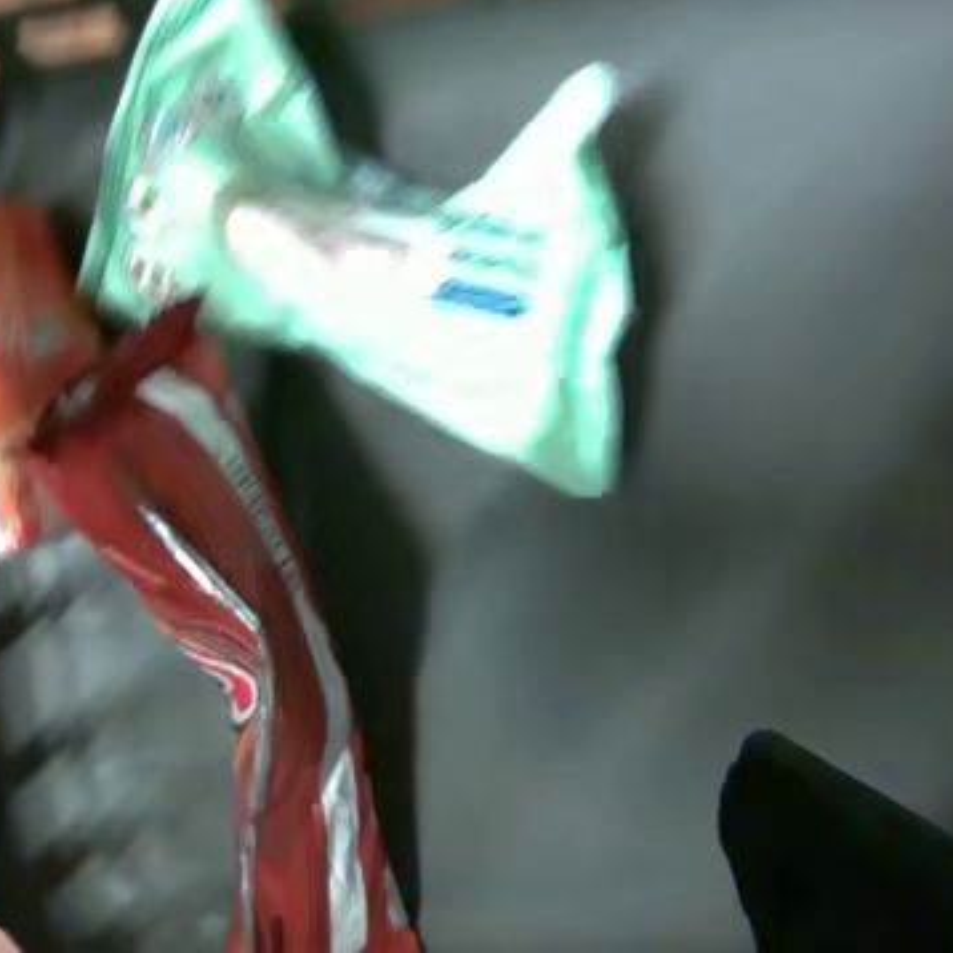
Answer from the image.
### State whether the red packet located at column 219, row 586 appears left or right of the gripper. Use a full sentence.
Aligning the TCP with the red packet located at column 219, row 586 requires a shift to the left.

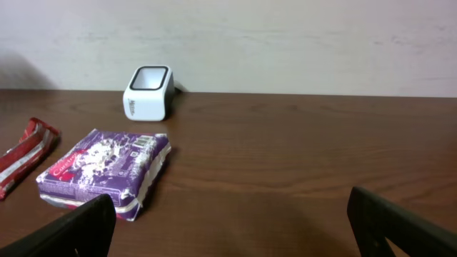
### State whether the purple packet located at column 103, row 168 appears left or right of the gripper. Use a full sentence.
Aligning the TCP with the purple packet located at column 103, row 168 requires a shift to the left.

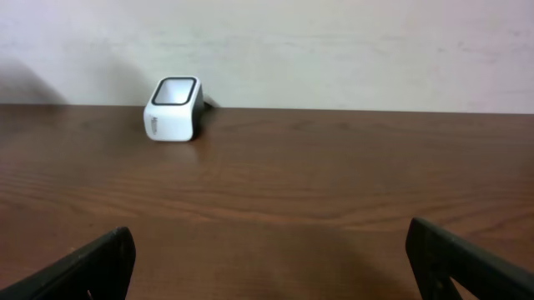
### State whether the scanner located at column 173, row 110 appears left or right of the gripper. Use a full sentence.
Aligning the TCP with the scanner located at column 173, row 110 requires a shift to the left.

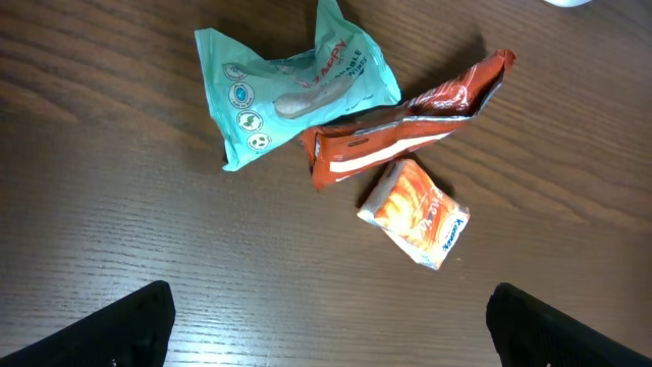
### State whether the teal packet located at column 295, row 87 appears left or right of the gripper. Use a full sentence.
Aligning the TCP with the teal packet located at column 295, row 87 requires a shift to the left.

